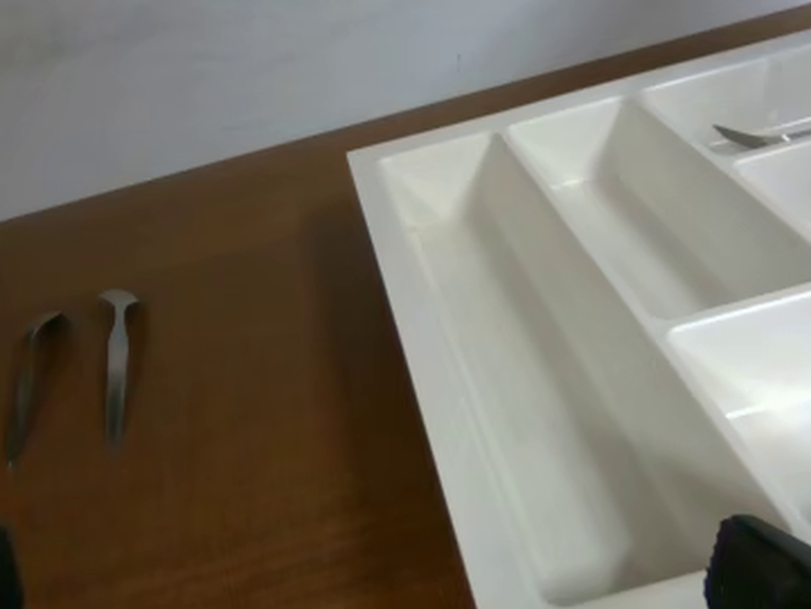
If I flick the metal utensil @ 113,296 sideways toward whichever left-or-right border of the image is closest, does it go right or left?

left

If this image were rotated 180 degrees, which side of the metal utensil @ 113,296 would the gripper be on, left or right?

left

